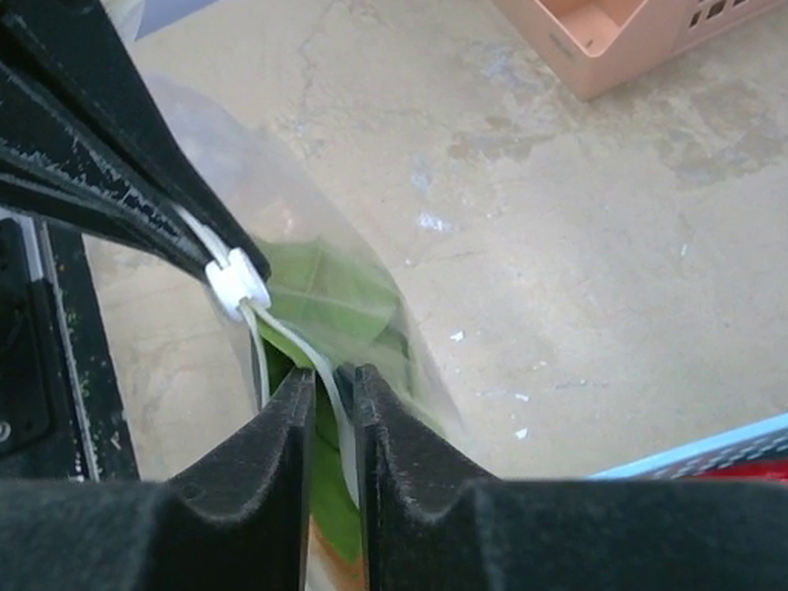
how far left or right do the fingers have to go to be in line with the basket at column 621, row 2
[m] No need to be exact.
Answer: 0.21 meters to the right
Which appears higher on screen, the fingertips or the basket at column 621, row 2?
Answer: the basket at column 621, row 2
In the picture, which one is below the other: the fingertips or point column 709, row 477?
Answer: point column 709, row 477
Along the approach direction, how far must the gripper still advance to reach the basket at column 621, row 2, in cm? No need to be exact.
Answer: 37 centimeters
